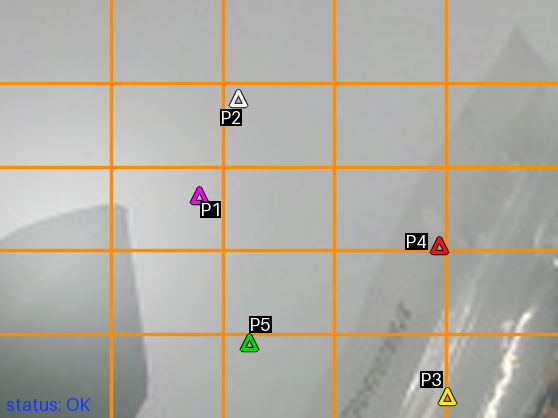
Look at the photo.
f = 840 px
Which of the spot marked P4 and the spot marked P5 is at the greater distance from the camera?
the spot marked P4
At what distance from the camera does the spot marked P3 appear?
approximately 19.7 cm
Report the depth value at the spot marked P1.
approximately 24.2 cm
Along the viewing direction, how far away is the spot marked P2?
approximately 27.8 cm
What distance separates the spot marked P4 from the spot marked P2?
approximately 8.4 cm
